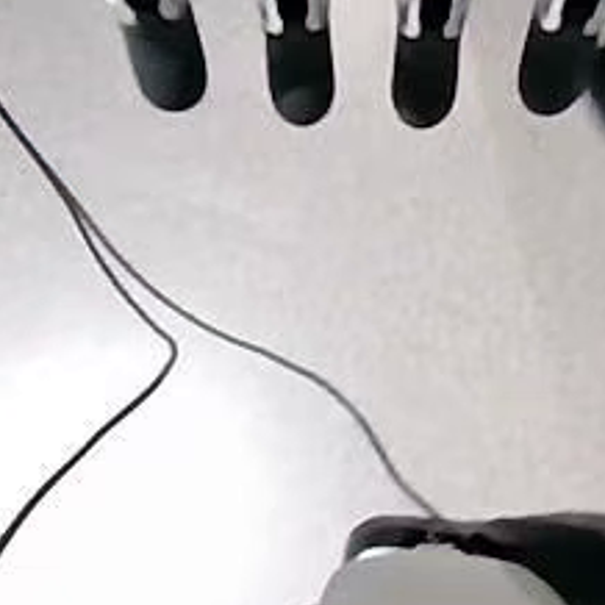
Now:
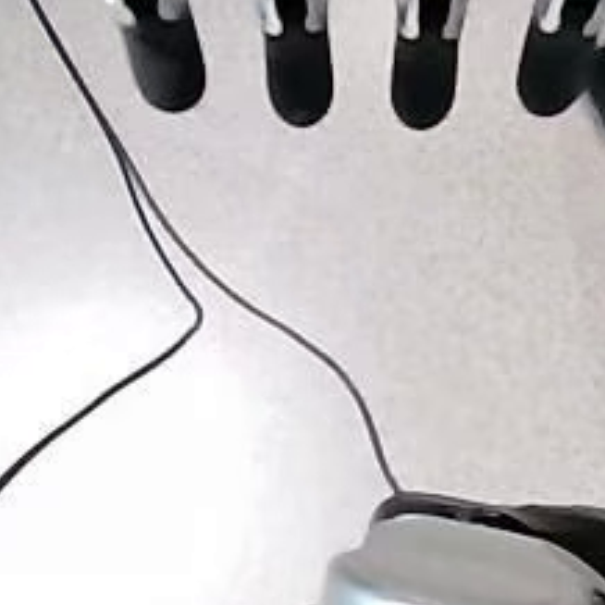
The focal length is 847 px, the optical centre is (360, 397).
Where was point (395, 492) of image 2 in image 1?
[368, 517]
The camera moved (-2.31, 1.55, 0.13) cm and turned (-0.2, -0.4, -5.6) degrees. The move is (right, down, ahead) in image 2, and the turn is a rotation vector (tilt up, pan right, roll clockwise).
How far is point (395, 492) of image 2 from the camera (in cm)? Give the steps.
Same point in image 1: (368, 517)
Lens distortion: small
Without the rotation = (368, 517) rotated by (0.2, 0.4, 5.6) degrees = (362, 514)
Disparity in x = 362 - 395 = -33 px
Pixels from centre = 362 - 360 = 2 px
Depth = (focal length × move right - pixels from centre × move ahead) / disparity = (847 × (-2.31) - 2 × 0.13) / (-33) = (-1956.57 - 0.26) / (-33) = -1956.83 / (-33) = 59.3 cm
